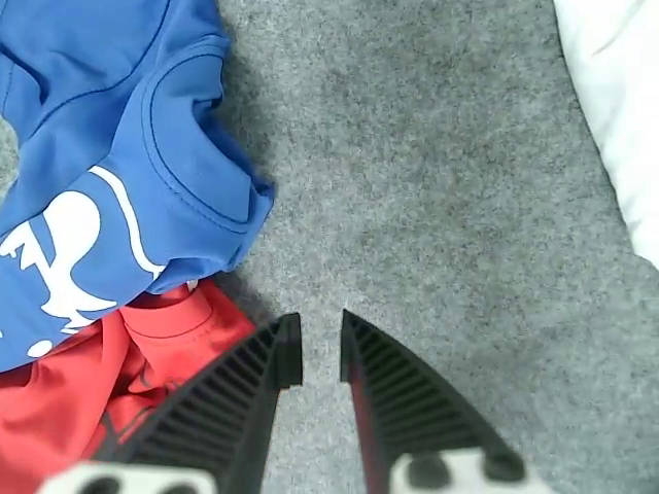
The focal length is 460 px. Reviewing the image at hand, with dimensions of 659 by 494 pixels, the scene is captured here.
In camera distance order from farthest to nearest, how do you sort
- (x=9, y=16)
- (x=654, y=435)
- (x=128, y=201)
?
(x=654, y=435) → (x=9, y=16) → (x=128, y=201)

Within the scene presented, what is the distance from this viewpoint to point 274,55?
234mm

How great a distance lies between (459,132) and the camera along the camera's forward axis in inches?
9.27

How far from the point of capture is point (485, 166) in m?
0.238

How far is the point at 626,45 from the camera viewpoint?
0.209m

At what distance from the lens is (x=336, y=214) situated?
24.4 cm

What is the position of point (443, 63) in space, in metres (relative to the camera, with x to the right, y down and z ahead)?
(0.057, -0.091, 0.231)

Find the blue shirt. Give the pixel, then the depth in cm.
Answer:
(103, 154), 21.3 cm

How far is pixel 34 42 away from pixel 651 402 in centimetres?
36.9

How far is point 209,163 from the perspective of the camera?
0.180 m

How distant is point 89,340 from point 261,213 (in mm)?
104

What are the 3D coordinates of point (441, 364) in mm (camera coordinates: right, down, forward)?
(62, 64, 254)

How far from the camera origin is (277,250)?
249 millimetres

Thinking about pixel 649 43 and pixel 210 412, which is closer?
pixel 210 412

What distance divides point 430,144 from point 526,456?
0.180 m

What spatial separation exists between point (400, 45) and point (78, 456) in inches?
9.90

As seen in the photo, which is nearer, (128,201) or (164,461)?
(164,461)

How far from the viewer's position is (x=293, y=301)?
9.95 inches
